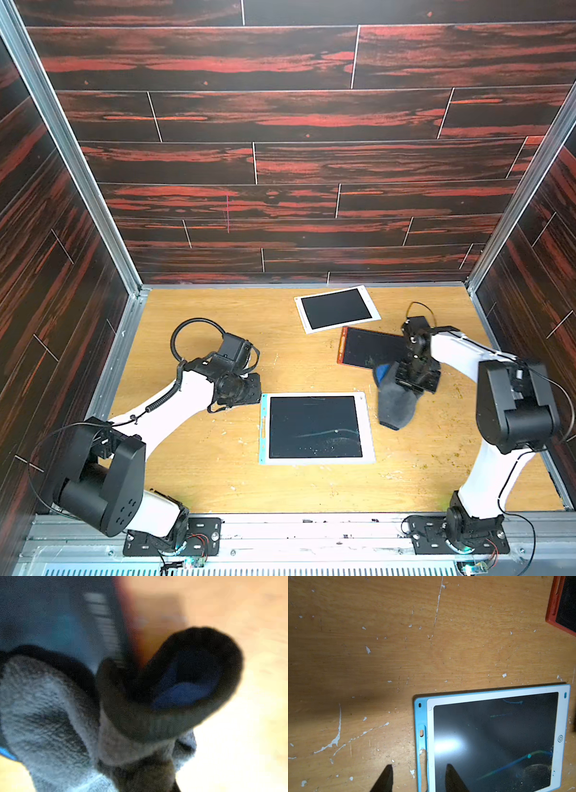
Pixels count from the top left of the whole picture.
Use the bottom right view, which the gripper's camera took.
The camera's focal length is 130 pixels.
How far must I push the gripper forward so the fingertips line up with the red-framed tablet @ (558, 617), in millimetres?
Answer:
roughly 175 millimetres
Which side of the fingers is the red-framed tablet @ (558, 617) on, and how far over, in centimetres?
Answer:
22.5 centimetres right
